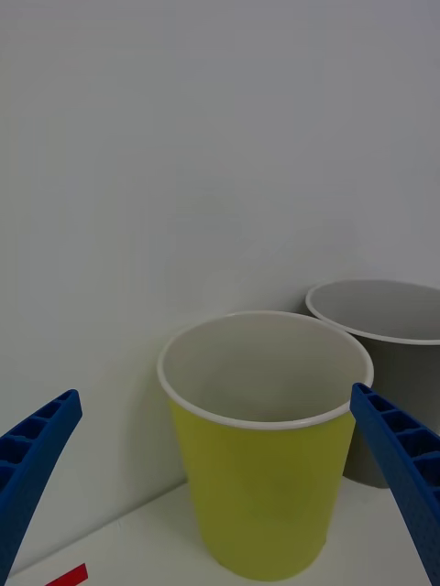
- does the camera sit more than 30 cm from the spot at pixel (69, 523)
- Yes.
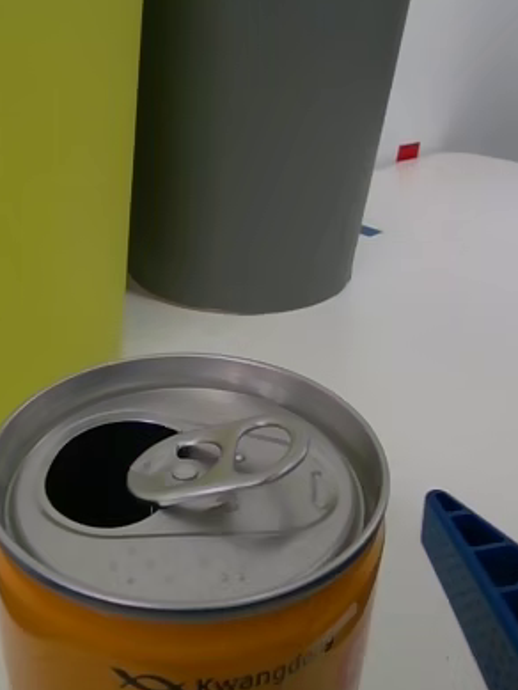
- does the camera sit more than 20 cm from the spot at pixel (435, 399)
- Yes.
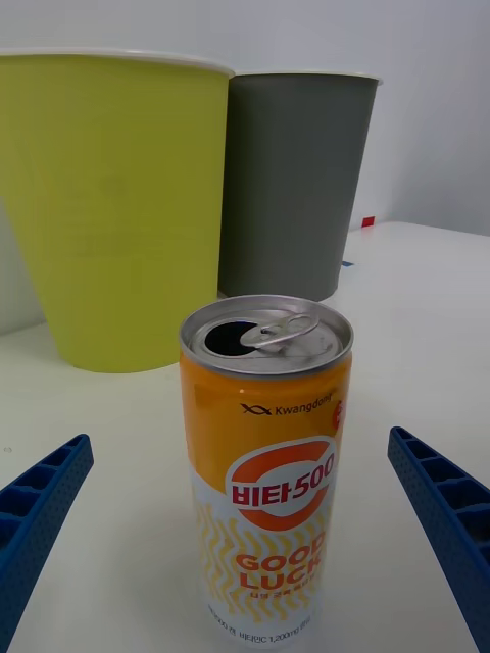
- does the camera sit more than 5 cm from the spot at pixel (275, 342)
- Yes.
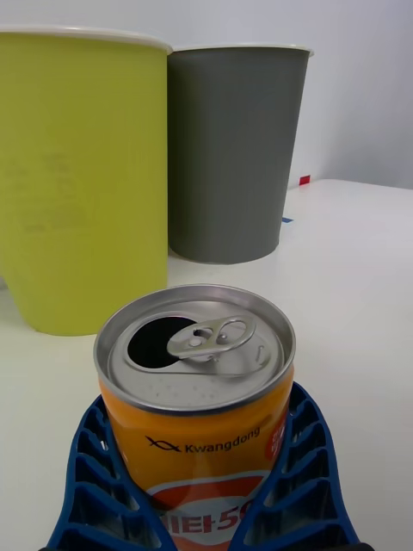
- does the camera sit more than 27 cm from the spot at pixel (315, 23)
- Yes.
